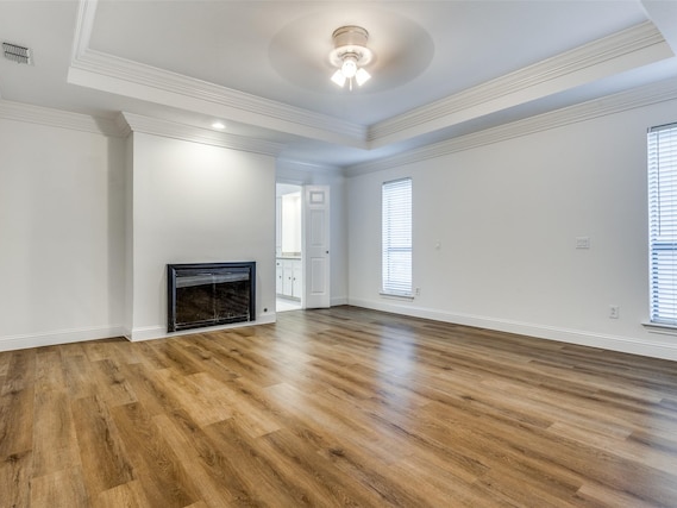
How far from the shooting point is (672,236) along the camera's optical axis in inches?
137

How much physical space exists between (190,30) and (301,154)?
2890 mm

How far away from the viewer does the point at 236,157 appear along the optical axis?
5.00 metres

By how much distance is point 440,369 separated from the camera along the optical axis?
3191 mm

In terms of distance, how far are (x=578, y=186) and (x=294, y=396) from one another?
3705 mm

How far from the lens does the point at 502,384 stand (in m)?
2.83

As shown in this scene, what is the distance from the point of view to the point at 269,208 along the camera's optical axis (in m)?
5.32

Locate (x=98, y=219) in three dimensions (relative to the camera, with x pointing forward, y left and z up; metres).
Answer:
(4.36, 2.82, 0.41)

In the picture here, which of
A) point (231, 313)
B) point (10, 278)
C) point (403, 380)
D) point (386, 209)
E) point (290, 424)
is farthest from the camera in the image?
point (386, 209)

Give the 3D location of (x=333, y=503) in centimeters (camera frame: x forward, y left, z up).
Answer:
(150, 2, -101)

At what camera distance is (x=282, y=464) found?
5.81 feet

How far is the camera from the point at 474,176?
16.5 ft

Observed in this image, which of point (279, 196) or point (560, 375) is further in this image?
point (279, 196)

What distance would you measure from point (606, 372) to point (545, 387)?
2.43 ft

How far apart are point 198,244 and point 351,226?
120 inches

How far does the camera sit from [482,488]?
160cm

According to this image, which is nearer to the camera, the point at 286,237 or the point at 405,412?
the point at 405,412

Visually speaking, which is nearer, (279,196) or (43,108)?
(43,108)

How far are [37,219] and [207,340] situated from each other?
88.1 inches

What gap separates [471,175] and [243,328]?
12.1ft

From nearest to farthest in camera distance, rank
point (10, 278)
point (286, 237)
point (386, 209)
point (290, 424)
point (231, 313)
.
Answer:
point (290, 424) < point (10, 278) < point (231, 313) < point (386, 209) < point (286, 237)

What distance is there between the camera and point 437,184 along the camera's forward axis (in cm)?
544

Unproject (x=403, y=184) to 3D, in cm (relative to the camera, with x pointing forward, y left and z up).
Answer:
(599, -106, 111)
